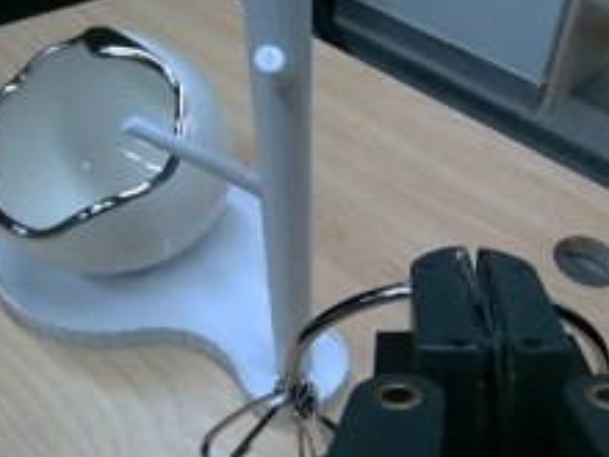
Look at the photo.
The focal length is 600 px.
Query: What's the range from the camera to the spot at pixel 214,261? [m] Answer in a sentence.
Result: The spot at pixel 214,261 sits 0.380m from the camera.
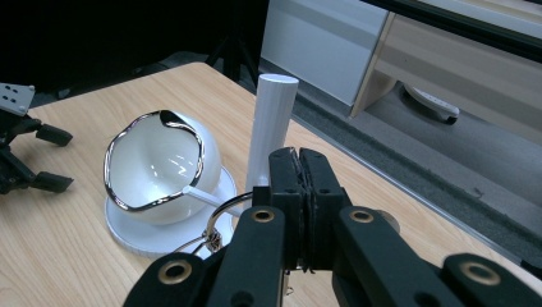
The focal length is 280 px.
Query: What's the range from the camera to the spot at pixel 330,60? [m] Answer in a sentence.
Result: The spot at pixel 330,60 sits 1.603m from the camera.
